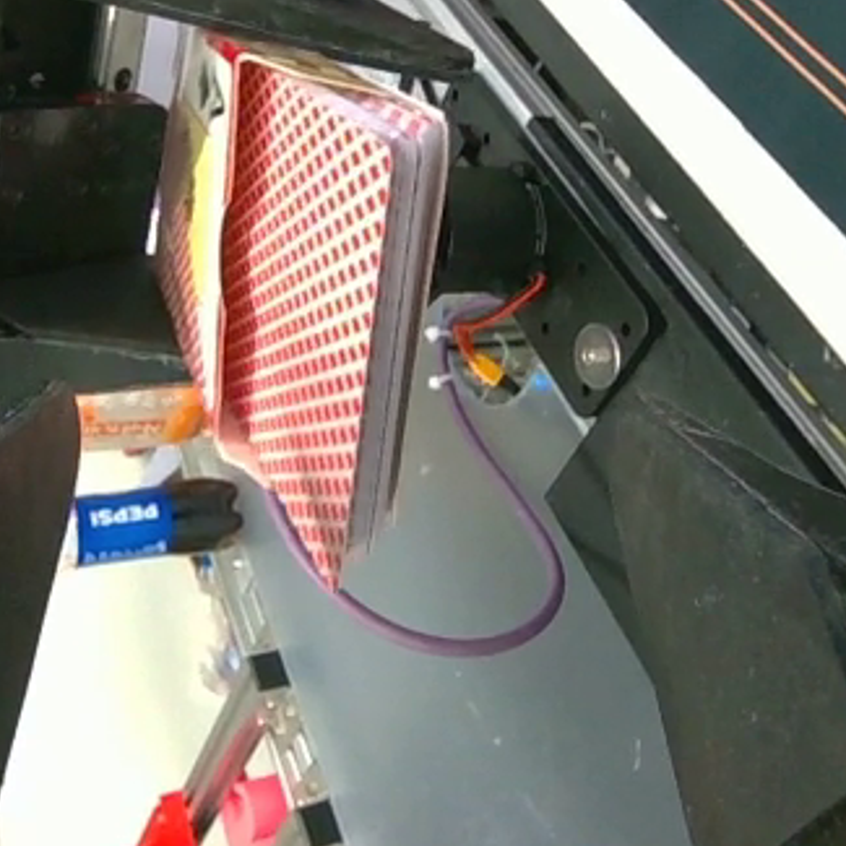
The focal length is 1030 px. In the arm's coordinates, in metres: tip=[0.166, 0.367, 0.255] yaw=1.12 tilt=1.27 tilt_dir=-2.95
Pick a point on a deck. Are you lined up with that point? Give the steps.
Deck: at (318, 308)
Spot straight below the gripper: (343, 406)
Error right in the image: about 0.000 m
Error up in the image: about 0.014 m
Image right, in the arm's axes = (cos(yaw), sin(yaw)) = (cos(1.12), sin(1.12)) = (0.436, 0.900)
Image up, in the arm's axes = (-sin(yaw), cos(yaw)) = (-0.900, 0.436)
Move = error right * image right + error up * image up = 0.000 * (0.436, 0.900) + 0.014 * (-0.900, 0.436) = (-0.013, 0.006) m
Target = tip + move = (0.166, 0.367) + (-0.013, 0.006) = (0.153, 0.373) m
Distance to move = sqrt((-0.013)^2 + 0.006^2) = 0.014 m
Lined up (within 0.02 m)? 0.014 < 0.02, so yes
